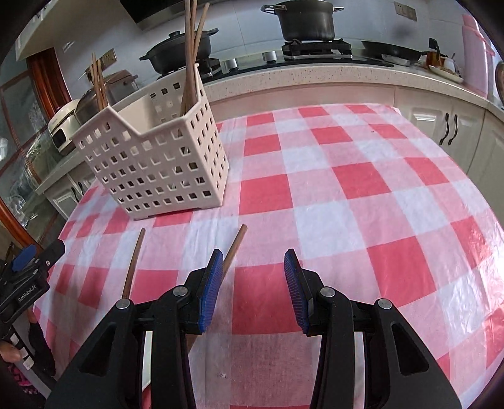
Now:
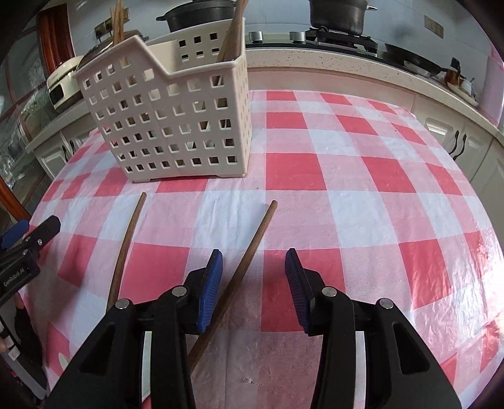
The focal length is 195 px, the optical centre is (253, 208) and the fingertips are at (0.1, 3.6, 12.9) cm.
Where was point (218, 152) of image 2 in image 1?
[194, 189]
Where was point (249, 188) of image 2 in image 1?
[225, 216]
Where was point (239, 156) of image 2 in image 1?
[211, 190]
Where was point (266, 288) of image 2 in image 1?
[236, 299]
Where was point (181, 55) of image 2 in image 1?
[154, 106]
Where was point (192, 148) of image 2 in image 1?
[174, 188]
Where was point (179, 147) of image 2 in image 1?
[163, 188]
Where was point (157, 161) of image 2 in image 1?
[150, 201]
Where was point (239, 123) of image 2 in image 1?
[204, 164]
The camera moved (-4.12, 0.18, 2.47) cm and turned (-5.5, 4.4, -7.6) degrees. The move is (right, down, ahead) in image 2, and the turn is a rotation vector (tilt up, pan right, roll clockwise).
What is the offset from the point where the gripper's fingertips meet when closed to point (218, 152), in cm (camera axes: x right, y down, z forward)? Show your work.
Match in image 1: (194, 189)
Lens distortion: small
Without the rotation = (194, 189) rotated by (5.5, -4.4, 7.6) degrees = (181, 160)
Disparity in x = 181 - 218 = -37 px
Pixels from centre = 181 - 253 = -72 px
Depth = (focal length * move right - pixels from centre * move ahead) / disparity = (195 * (-4.12) - (-72) * 2.47) / (-37) = (-803.4 - (-177.84)) / (-37) = -625.56 / (-37) = 16.9 cm
Right of the camera ~ -3.1 cm
Down from the camera ~ -5.0 cm
From the fingertips = (right, down, depth) - fingertips = (-3.1, -5.0, 16.9) - (0.1, 3.6, 12.9) = (-3.2, -8.6, 4.0) cm
Would closing now pinch that exact spot? no
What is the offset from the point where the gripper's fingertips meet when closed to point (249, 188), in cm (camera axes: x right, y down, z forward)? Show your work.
Match in image 1: (225, 216)
Lens distortion: small
Without the rotation = (225, 216) rotated by (5.5, -4.4, 7.6) degrees = (210, 192)
Disparity in x = 210 - 249 = -39 px
Pixels from centre = 210 - 253 = -43 px
Depth = (focal length * move right - pixels from centre * move ahead) / disparity = (195 * (-4.12) - (-43) * 2.47) / (-39) = (-803.4 - (-106.21)) / (-39) = -697.19 / (-39) = 17.9 cm
Right of the camera = (x - centre x) * depth / focal length = (249 - 253) * 17.9 / 195 = -0.4 cm
Down from the camera = (y - centre y) * depth / focal length = (188 - 208) * 17.9 / 195 = -1.8 cm
From the fingertips = (right, down, depth) - fingertips = (-0.4, -1.8, 17.9) - (0.1, 3.6, 12.9) = (-0.5, -5.4, 5.0) cm
Would closing now pinch that exact spot? no
